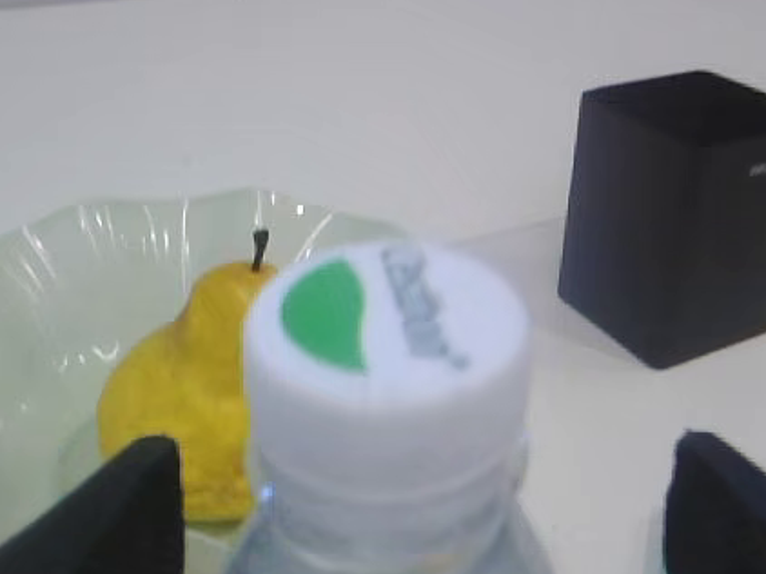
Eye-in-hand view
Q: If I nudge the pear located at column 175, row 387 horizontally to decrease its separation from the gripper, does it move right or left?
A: Right.
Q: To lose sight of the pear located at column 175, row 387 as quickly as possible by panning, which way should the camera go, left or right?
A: Right.
